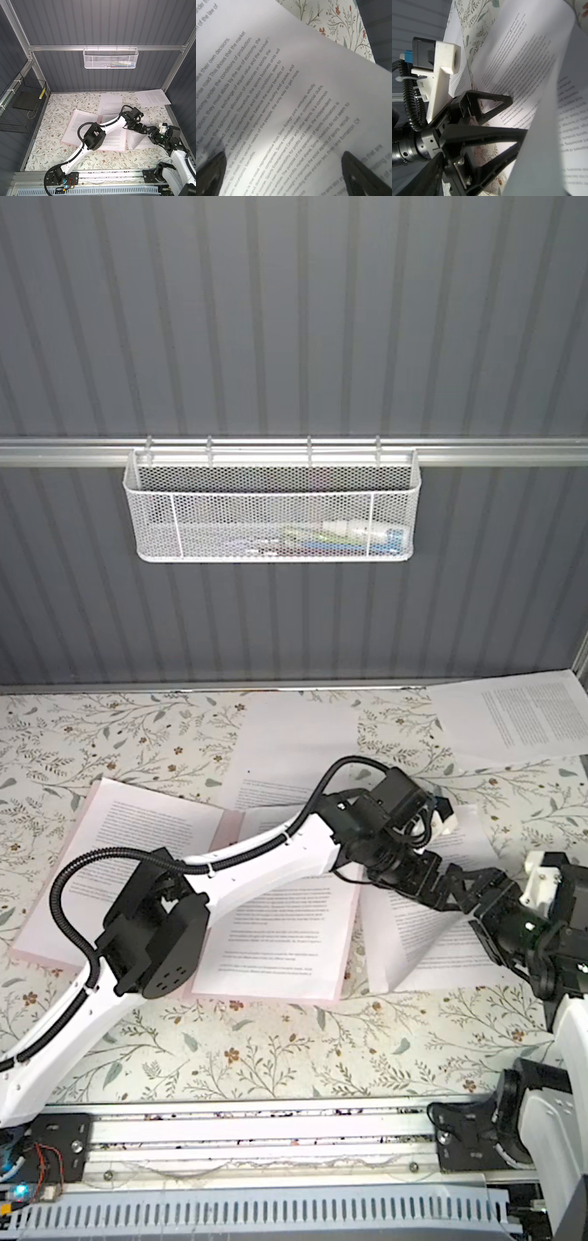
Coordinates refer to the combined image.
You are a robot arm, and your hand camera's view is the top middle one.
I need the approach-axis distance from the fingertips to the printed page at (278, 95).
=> I'd say 4.3cm.
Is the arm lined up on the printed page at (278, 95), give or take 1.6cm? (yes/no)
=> No.
